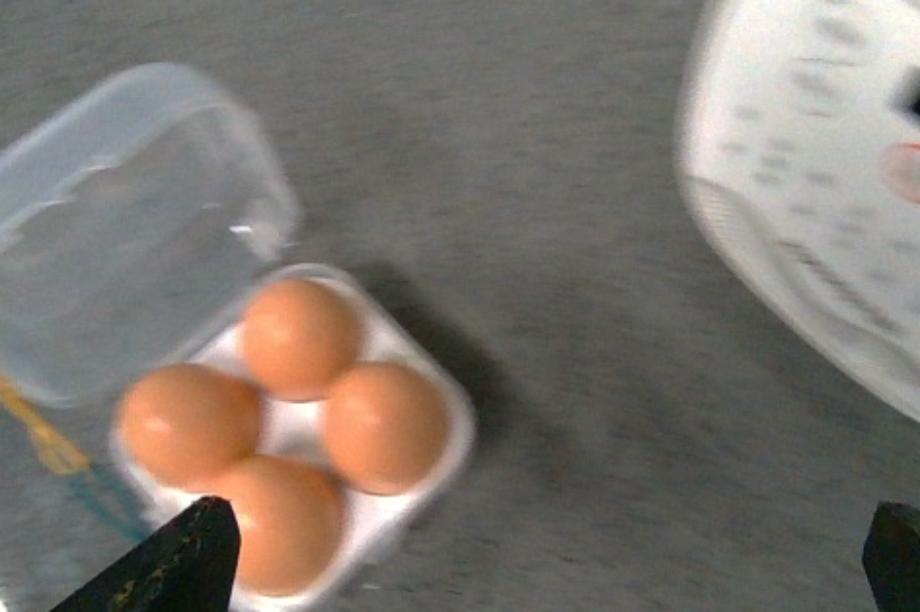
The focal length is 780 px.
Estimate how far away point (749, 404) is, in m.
0.283
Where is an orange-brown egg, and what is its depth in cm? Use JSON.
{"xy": [384, 421], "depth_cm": 23.3}
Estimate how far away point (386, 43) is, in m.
0.363
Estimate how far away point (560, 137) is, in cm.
33.5
